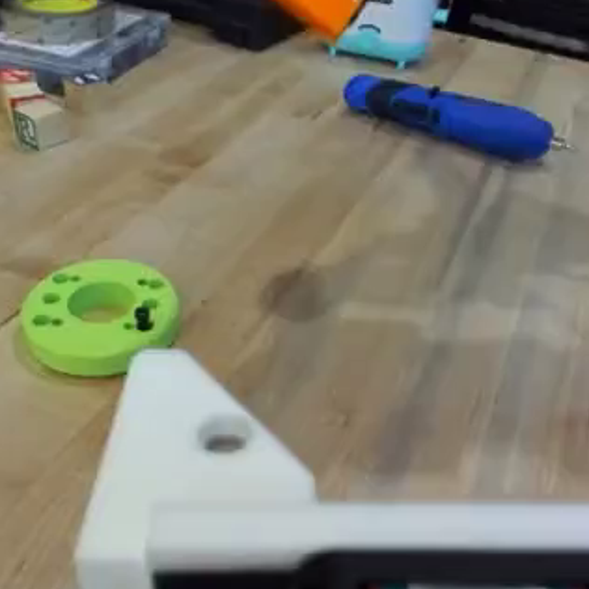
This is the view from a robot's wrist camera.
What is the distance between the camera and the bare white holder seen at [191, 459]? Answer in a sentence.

The camera sees the bare white holder seen at [191, 459] at a depth of 12.9 cm.

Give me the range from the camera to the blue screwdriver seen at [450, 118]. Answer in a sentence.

The depth of the blue screwdriver seen at [450, 118] is 63.7 cm.

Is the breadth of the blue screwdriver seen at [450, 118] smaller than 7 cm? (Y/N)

Y

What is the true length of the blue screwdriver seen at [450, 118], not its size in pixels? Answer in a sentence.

The overall length of the blue screwdriver seen at [450, 118] works out to 20.6 cm.

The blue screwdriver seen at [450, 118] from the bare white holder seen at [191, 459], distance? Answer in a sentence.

The Euclidean distance from the blue screwdriver seen at [450, 118] to the bare white holder seen at [191, 459] measures 55.8 cm.

